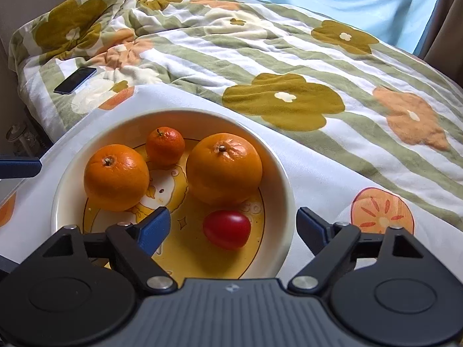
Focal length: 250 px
Q1. If the two were slid sideways, each keeping its distance from the camera, until they overlapped in the picture, which of the dark phone or the red tomato located at column 227, row 229 would be partly hidden?
(a) the red tomato (b) the dark phone
A1. b

Q2. If the dark phone got shoved away from the red tomato located at column 227, row 229, would it move to the right from the camera's view?
(a) yes (b) no
A2. b

Q3. Scanning the photo from the right edge inward, does the red tomato located at column 227, row 229 show up later than the dark phone?
(a) yes (b) no
A3. b

Q4. If detections are sorted by top-left-origin y in ascending order, which comes first, the red tomato located at column 227, row 229 or the dark phone?
(a) the red tomato (b) the dark phone
A4. b

